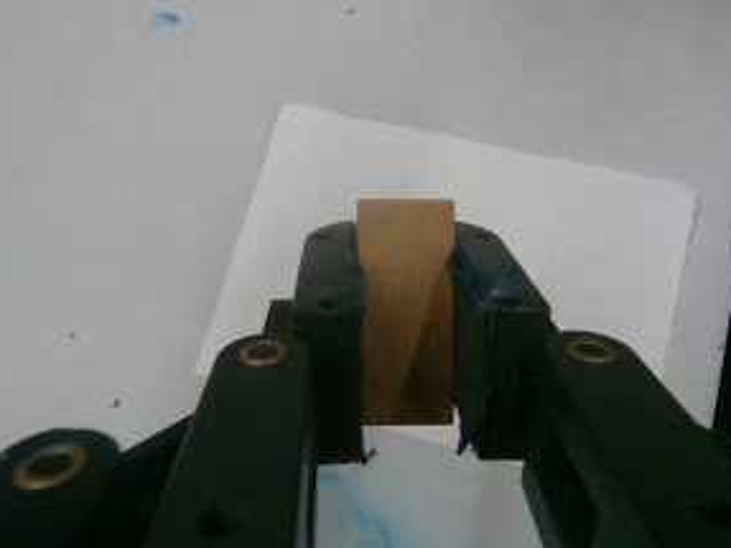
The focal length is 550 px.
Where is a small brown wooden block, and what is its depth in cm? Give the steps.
Location: (403, 225)
Edge pixels: (406, 200), (406, 424)
Span in the image = 424 - 200 = 224 px
Actual span: about 4.0 cm
Distance = focal length * actual span / span in the image = 550 * 4.0 / 224 = 9.8 cm
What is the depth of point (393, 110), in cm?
19.9
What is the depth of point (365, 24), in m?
0.210
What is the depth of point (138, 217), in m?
0.202
